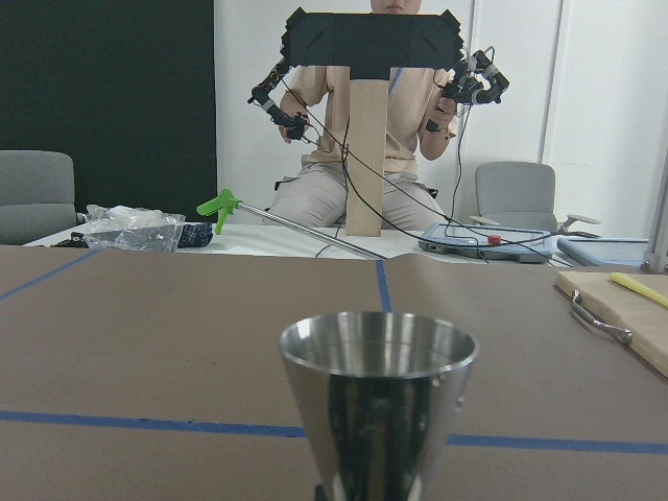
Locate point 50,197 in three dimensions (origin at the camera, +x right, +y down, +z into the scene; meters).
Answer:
(-1.326, -0.259, 2.262)

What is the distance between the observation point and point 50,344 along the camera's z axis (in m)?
0.41

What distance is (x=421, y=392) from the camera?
178mm

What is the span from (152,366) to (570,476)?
0.965 ft

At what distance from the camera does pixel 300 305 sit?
0.51 metres

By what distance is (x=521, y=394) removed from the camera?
35.1 centimetres

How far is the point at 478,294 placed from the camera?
1.824 ft

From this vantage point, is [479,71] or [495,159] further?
[495,159]

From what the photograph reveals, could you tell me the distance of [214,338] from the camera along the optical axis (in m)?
0.43

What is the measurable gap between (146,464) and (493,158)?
8.279ft

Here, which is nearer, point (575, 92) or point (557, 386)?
point (557, 386)

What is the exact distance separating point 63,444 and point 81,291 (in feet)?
0.92

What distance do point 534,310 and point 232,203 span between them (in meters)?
0.87

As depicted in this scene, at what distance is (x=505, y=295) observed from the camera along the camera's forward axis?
21.82 inches

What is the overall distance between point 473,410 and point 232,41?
7.845 ft

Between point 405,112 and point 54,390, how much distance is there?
4.896ft

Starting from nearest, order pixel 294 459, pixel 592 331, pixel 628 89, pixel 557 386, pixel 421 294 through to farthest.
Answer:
pixel 294 459
pixel 557 386
pixel 592 331
pixel 421 294
pixel 628 89

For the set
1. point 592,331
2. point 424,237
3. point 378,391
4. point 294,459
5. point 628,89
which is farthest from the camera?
point 628,89

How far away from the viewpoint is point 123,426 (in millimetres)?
302

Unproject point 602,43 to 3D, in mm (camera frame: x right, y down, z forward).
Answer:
(1317, -1032, 2373)

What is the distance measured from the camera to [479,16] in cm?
235.2

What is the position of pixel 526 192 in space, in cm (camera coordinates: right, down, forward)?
(95.9, -30.3, 242.5)

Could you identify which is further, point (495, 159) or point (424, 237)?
point (495, 159)
